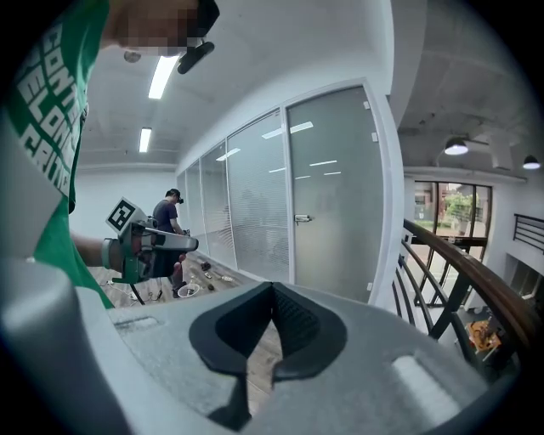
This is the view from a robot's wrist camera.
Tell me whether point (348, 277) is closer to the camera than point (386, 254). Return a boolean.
False
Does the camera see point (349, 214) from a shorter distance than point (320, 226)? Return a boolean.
True
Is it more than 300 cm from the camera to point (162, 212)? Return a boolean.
False
